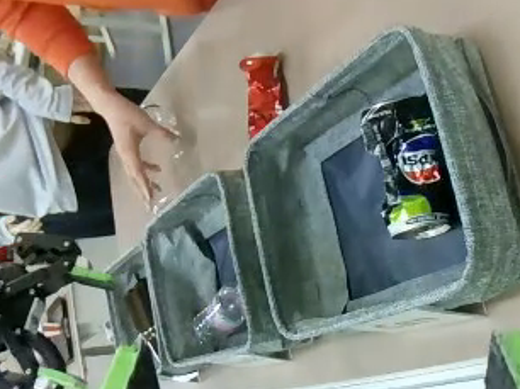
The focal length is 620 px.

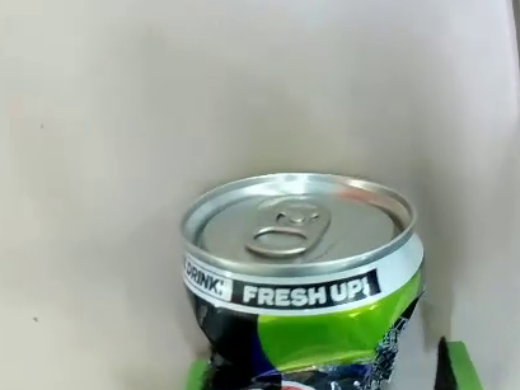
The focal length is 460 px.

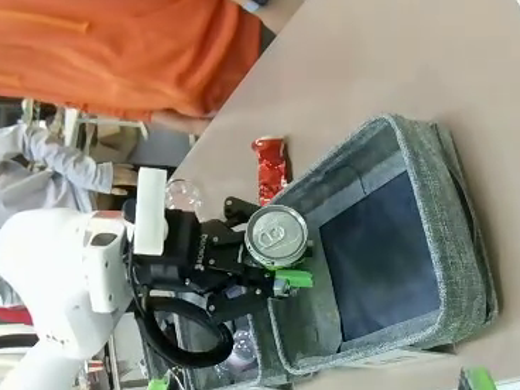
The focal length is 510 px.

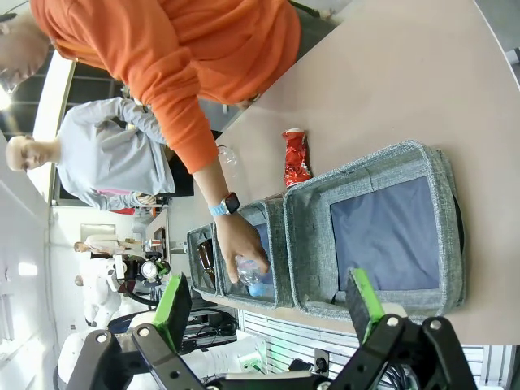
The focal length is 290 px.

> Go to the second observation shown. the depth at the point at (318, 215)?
4.4 inches
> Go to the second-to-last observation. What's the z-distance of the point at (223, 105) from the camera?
39.7 inches
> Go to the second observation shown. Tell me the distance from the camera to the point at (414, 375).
6.1 inches
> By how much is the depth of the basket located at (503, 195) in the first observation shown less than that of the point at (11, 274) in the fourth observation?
85.1 inches
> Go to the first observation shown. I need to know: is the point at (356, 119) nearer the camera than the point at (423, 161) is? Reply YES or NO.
NO
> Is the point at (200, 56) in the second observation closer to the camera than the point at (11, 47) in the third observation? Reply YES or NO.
YES
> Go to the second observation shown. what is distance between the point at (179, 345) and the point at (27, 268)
2.5 inches
